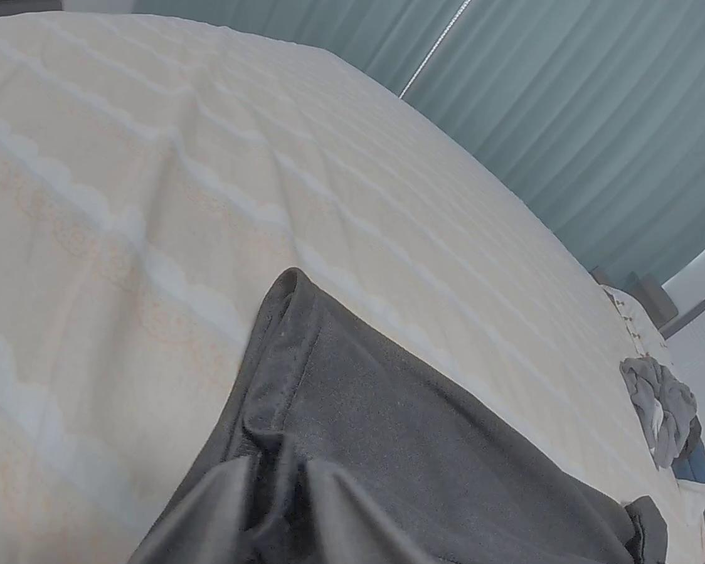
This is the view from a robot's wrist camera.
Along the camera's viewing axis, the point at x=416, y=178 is 43 cm out.
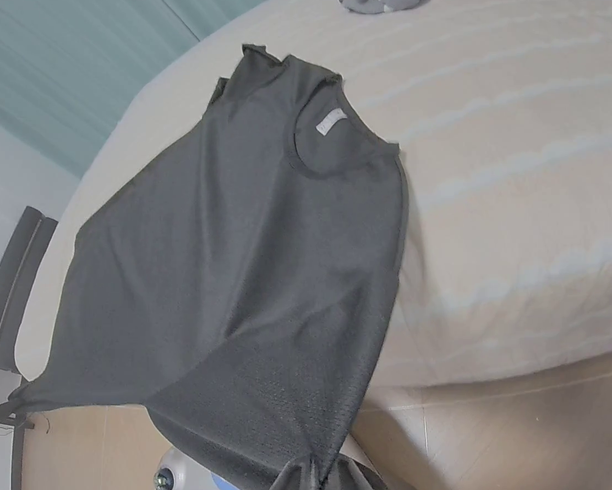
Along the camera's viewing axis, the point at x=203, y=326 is 22 cm out.
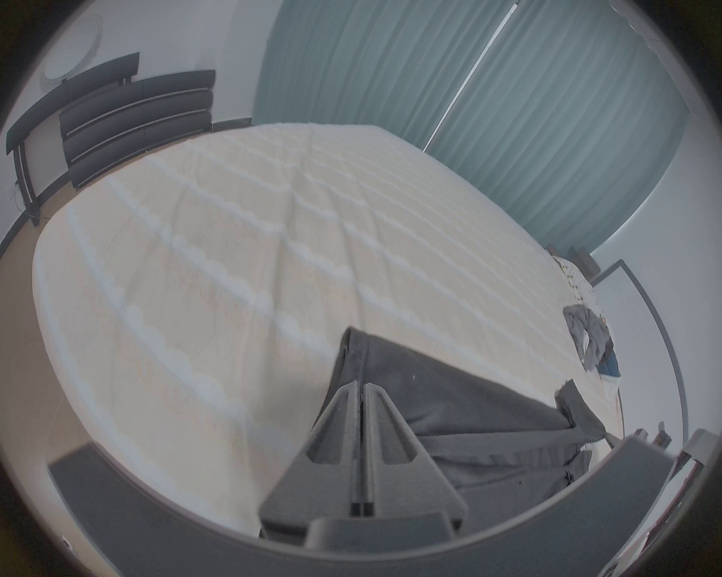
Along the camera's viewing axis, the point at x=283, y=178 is 27 cm out.
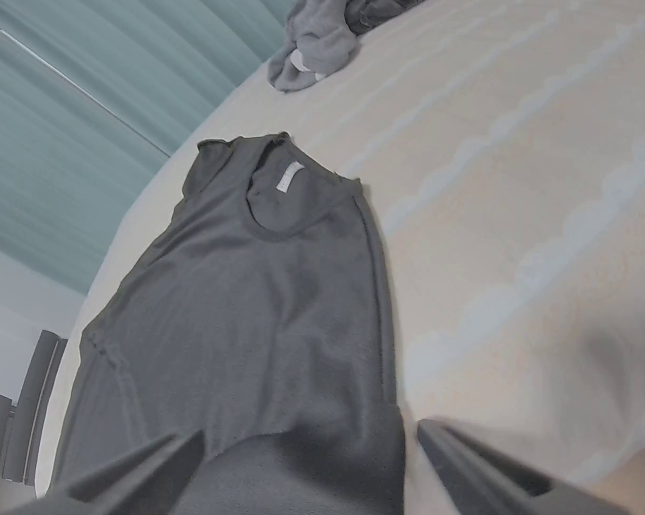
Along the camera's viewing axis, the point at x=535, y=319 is 9 cm out.
